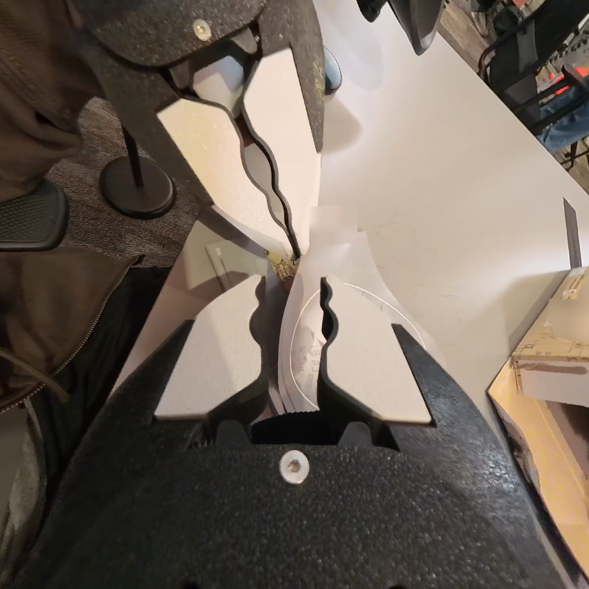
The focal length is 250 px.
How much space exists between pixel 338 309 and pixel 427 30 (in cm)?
29.8

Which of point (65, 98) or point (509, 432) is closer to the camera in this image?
point (65, 98)

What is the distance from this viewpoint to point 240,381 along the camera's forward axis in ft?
0.233

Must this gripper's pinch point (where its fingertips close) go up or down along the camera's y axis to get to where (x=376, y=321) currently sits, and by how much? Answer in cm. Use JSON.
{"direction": "down", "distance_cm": 1.9}

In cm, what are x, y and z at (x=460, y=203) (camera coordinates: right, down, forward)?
(21.4, -11.7, 31.9)

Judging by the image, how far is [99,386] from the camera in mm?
269

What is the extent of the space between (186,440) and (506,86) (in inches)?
88.33

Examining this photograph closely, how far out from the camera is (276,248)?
0.473 ft

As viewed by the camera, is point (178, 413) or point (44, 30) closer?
point (178, 413)

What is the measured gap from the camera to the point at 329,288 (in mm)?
116

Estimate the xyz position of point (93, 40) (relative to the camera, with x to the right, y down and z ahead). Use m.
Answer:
(-0.073, -0.092, 0.090)

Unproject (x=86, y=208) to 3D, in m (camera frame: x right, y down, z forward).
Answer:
(-0.713, -0.294, 0.847)

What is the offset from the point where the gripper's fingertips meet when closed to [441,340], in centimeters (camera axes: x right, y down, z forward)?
(15.2, 5.5, 11.0)

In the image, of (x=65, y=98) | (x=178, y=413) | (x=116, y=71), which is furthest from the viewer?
(x=65, y=98)

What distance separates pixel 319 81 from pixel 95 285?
31.1 centimetres

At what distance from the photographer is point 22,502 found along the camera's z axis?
0.678 ft

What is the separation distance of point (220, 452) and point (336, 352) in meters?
0.044

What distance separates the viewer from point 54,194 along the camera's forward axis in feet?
0.762

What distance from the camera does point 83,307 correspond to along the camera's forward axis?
0.868ft

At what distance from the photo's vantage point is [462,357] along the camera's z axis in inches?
10.37

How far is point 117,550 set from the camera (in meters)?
0.039

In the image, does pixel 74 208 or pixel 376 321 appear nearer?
pixel 376 321

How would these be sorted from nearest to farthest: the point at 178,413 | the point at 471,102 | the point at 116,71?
the point at 178,413 → the point at 116,71 → the point at 471,102

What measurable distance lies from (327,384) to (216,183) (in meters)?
0.102

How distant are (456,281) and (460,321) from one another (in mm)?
46

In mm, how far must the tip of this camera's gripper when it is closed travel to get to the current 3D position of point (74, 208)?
1045

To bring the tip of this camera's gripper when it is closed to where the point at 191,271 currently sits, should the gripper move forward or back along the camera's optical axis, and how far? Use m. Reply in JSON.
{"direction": "forward", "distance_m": 0.019}
